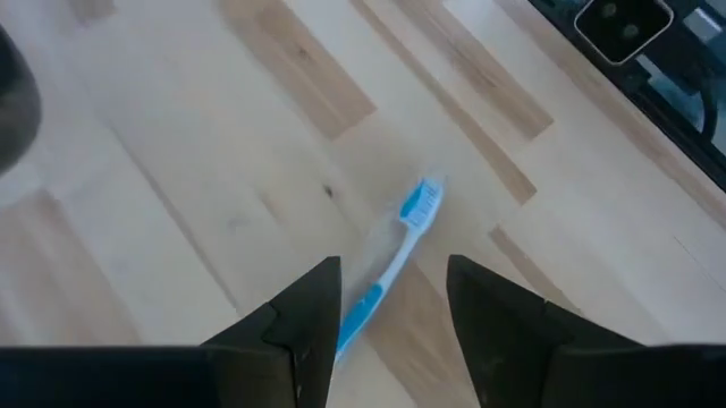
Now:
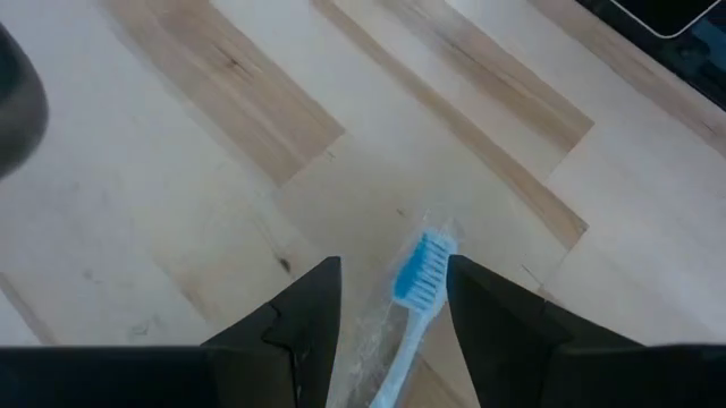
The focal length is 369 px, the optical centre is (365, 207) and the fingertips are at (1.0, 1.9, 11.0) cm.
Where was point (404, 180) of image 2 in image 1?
[413, 145]
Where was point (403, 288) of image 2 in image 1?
[405, 212]
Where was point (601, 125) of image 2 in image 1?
[560, 124]
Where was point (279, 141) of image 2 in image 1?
[331, 110]
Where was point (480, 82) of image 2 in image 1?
[476, 84]
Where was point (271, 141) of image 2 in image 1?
[326, 110]
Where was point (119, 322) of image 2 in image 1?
[221, 216]
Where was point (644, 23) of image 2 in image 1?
[599, 50]
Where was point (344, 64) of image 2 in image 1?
[380, 61]
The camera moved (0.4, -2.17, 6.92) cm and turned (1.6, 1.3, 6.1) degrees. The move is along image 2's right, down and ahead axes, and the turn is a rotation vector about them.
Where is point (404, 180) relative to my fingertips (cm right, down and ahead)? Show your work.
Same point in image 1: (413, 145)
Lens distortion: small
Corrected for the turn = (413, 145) rotated by (-1.6, -1.3, -6.1) degrees = (398, 151)
Shift in y = 151 - 180 = -29 px
Pixels from centre = 151 - 207 = -56 px
Depth = (focal length · move down - pixels from centre · move ahead) / shift = (369 · (-2.17) - (-56) · 6.92) / (-29) = (-800.73 - (-387.52)) / (-29) = -413.21 / (-29) = 14.2 cm
Right of the camera = (x - centre x) · depth / focal length = (404 - 365) · 14.2 / 369 = 1.5 cm
Down from the camera = (y - centre y) · depth / focal length = (180 - 207) · 14.2 / 369 = -1.0 cm
From the fingertips = (right, down, depth) - fingertips = (1.5, -1.0, 14.2) - (1.0, 1.9, 11.0) = (0.5, -2.9, 3.2) cm
If I closed now, would that point be between the fingertips? no
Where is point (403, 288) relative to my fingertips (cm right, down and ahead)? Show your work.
Same point in image 1: (405, 212)
Lens distortion: small
Corrected for the turn = (405, 212) rotated by (-1.6, -1.3, -6.1) degrees = (397, 218)
Shift in y = 218 - 288 = -70 px
Pixels from centre = 218 - 207 = 11 px
Depth = (focal length · move down - pixels from centre · move ahead) / shift = (369 · (-2.17) - 11 · 6.92) / (-70) = (-800.73 - 76.12) / (-70) = -876.85 / (-70) = 12.5 cm
Right of the camera = (x - centre x) · depth / focal length = (403 - 365) · 12.5 / 369 = 1.3 cm
Down from the camera = (y - centre y) · depth / focal length = (288 - 207) · 12.5 / 369 = 2.7 cm
From the fingertips = (right, down, depth) - fingertips = (1.3, 2.7, 12.5) - (1.0, 1.9, 11.0) = (0.3, 0.8, 1.5) cm
If I closed now, would that point be between the fingertips? maybe
